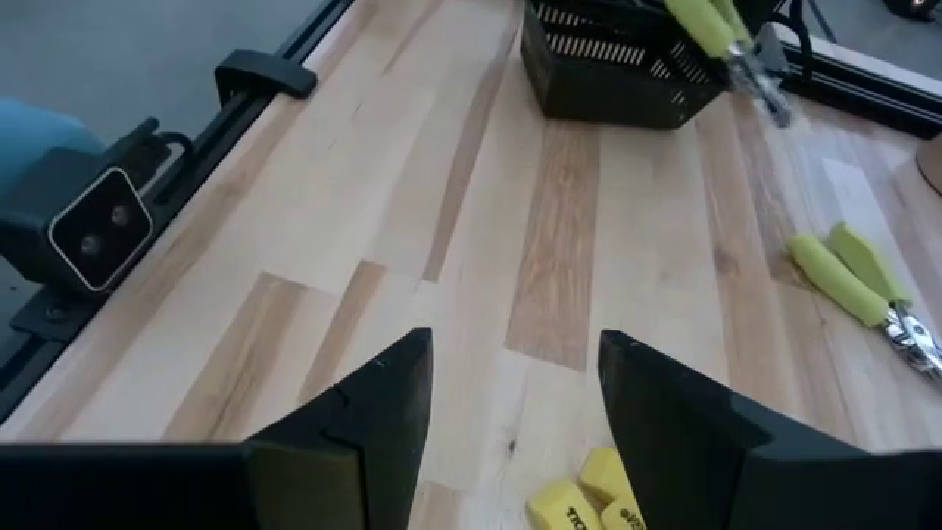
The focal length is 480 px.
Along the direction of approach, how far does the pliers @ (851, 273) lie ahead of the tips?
approximately 0.213 m
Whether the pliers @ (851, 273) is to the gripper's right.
yep
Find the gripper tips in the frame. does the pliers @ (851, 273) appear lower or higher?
higher
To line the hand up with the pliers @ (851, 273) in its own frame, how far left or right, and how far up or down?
0.253 m to the right; 0.064 m down
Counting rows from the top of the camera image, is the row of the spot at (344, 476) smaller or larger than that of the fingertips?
larger
